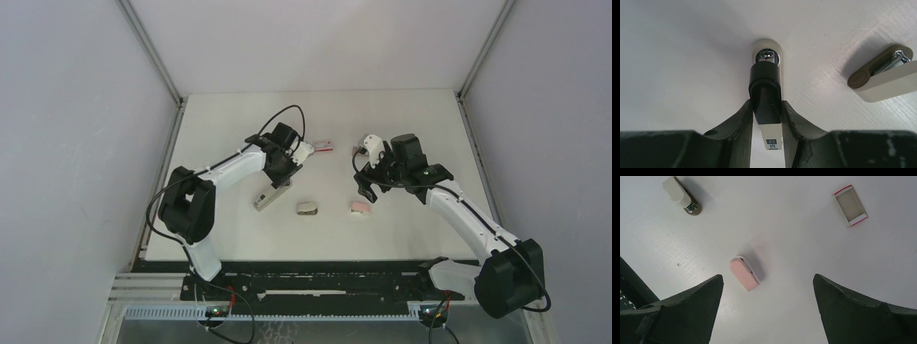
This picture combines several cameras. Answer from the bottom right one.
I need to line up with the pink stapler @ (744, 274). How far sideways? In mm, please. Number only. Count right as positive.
-39
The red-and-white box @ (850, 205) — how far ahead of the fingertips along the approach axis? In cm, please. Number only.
17.2
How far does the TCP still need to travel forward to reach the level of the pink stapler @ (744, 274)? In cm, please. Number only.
5.4
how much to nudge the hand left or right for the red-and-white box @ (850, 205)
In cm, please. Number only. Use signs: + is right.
+15.3
